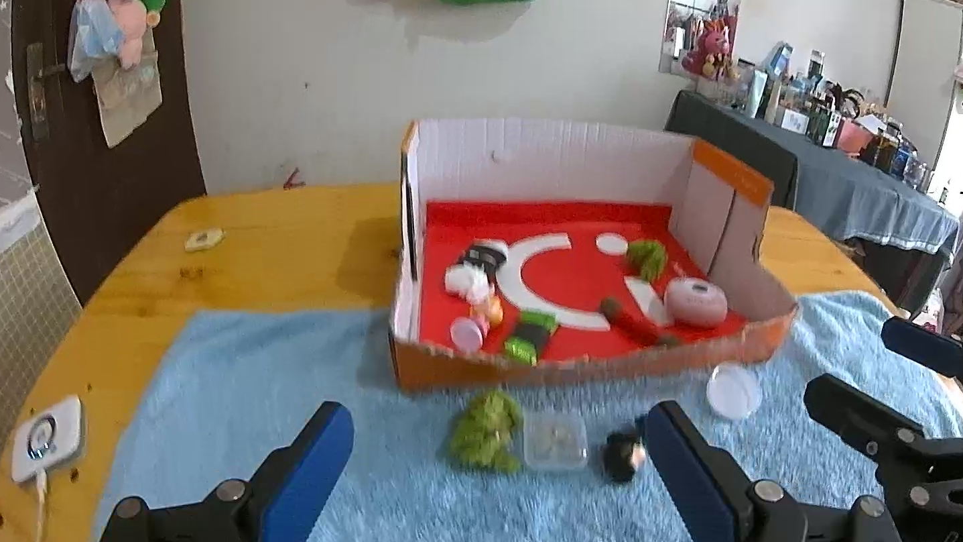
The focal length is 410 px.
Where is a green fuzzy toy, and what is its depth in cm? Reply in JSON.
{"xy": [486, 430], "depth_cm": 19.6}
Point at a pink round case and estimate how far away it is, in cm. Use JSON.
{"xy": [697, 301], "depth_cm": 28.2}
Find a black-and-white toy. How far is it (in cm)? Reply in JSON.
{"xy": [479, 265], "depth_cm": 31.2}
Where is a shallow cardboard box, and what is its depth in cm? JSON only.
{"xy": [584, 257], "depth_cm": 37.1}
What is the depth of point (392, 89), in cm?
124.1
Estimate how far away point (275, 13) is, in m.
1.011
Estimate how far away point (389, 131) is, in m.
1.335
